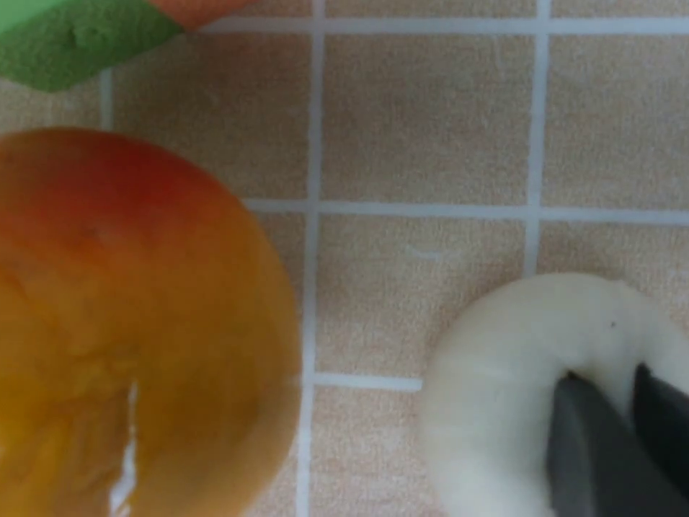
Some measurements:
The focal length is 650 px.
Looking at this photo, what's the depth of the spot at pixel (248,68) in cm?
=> About 15.8 centimeters.
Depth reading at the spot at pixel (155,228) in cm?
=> It's 10.0 centimeters away.
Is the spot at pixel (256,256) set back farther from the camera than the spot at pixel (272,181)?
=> No
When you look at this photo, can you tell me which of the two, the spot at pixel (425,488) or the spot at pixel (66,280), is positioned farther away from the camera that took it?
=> Looks like the spot at pixel (425,488).
